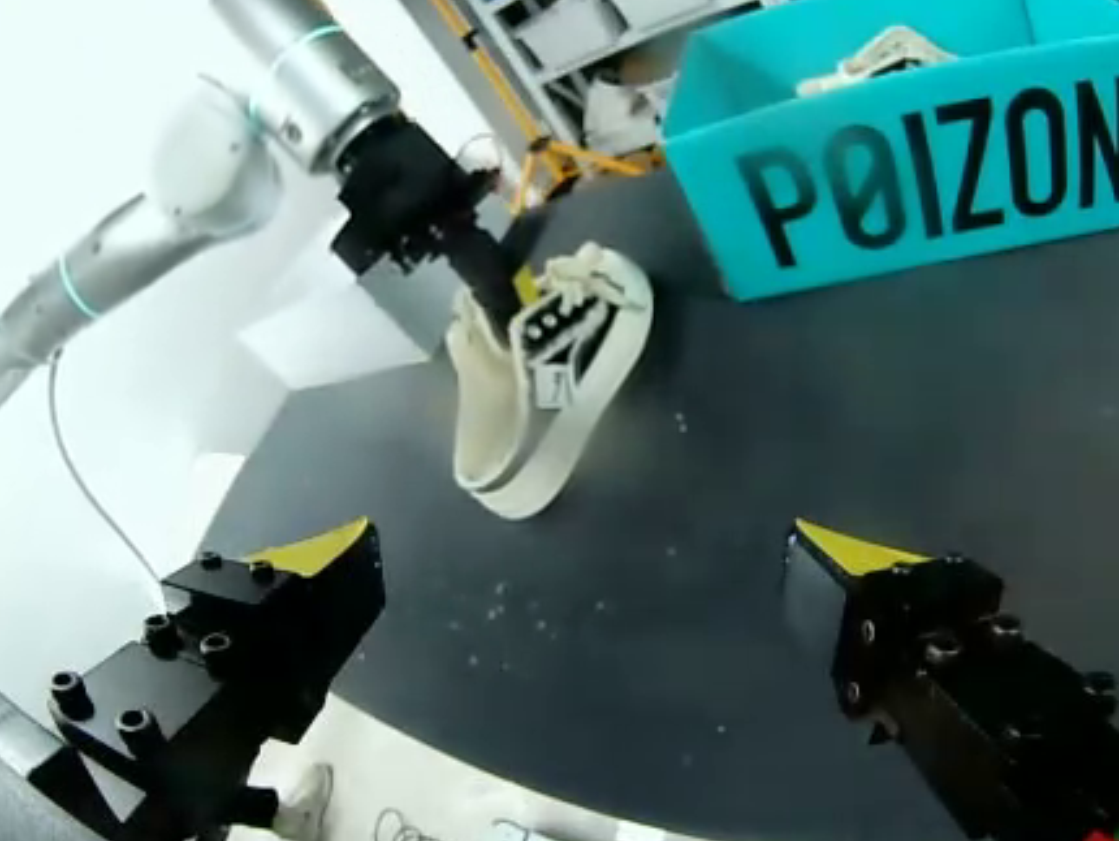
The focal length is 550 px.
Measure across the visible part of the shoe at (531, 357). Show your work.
Physical span ~ 22.6 cm
Opposite edges: (458, 485), (596, 246)
Span in the image = sqrt((596 - 458)**2 + (485 - 246)**2) = 276 px
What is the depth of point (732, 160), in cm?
35.1
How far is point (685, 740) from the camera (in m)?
0.228
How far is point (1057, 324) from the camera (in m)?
0.263
